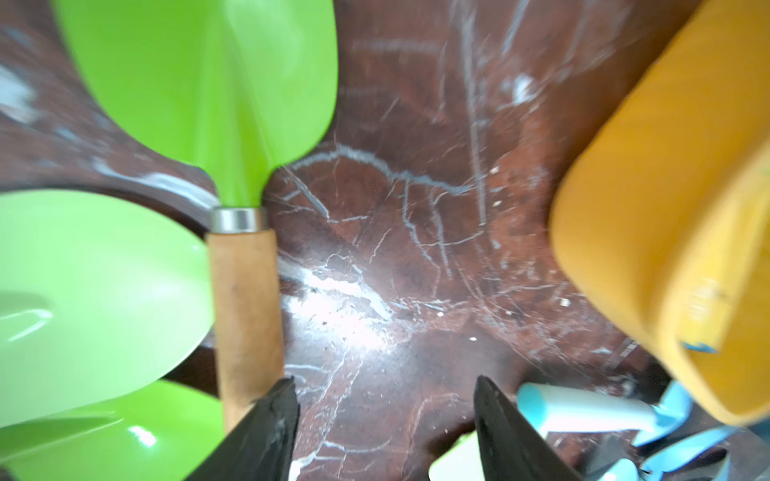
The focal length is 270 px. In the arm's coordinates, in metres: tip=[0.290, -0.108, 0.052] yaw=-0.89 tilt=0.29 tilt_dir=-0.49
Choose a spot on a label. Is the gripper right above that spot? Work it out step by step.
Label: at (704, 317)
Where the gripper would land: (360, 315)
Error right in the picture ≈ 0.164 m
Error up in the picture ≈ 0.000 m
Picture right, in the arm's axes = (cos(yaw), sin(yaw)) = (cos(-0.89), sin(-0.89)) = (0.629, -0.777)
Picture up, in the arm's axes = (-sin(yaw), cos(yaw)) = (0.777, 0.629)
Move = error right × picture right + error up × picture up = 0.164 × (0.629, -0.777) + 0.000 × (0.777, 0.629) = (0.103, -0.127) m
Goal = tip + move = (0.290, -0.108) + (0.103, -0.127) = (0.393, -0.235) m
Length of the move = √(0.103² + (-0.127)²) = 0.164 m
Lined up (within 0.02 m)? 0.164 ≥ 0.02, so no
